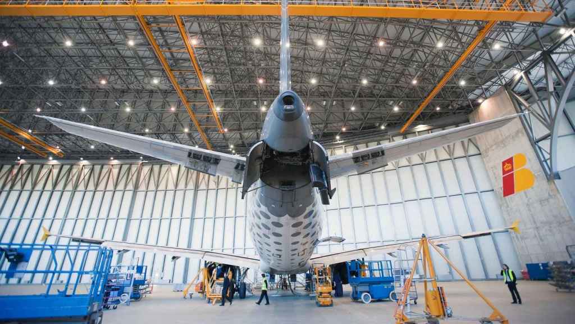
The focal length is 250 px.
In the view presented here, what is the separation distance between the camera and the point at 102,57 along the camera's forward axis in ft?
68.5

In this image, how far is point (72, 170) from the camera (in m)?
34.6

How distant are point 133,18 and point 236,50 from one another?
7.45 meters

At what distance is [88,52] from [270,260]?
24.3 m

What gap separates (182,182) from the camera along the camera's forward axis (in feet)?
112

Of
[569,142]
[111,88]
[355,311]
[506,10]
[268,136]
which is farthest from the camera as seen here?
[111,88]

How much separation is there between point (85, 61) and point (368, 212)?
30.9 metres

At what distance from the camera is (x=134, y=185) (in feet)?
111

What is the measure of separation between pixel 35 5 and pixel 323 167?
1953cm

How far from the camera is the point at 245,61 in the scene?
71.6ft

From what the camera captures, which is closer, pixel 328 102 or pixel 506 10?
pixel 506 10

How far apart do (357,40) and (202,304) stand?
20186mm

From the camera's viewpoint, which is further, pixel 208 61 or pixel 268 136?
pixel 208 61

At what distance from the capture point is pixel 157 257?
3020 cm

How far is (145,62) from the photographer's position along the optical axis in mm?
22781

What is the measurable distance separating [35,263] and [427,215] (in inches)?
1787

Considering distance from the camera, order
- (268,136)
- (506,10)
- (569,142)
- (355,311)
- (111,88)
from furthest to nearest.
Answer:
(111,88), (569,142), (506,10), (355,311), (268,136)

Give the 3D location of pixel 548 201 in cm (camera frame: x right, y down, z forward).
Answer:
(1899, 288, 1834)

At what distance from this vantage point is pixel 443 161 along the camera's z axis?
2716 cm

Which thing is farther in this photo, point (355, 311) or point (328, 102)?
point (328, 102)

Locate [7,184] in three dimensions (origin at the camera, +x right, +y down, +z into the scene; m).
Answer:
(-36.68, 2.91, 33.09)

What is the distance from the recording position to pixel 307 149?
5.02m

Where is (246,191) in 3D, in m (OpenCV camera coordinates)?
(-0.80, 0.58, 4.95)
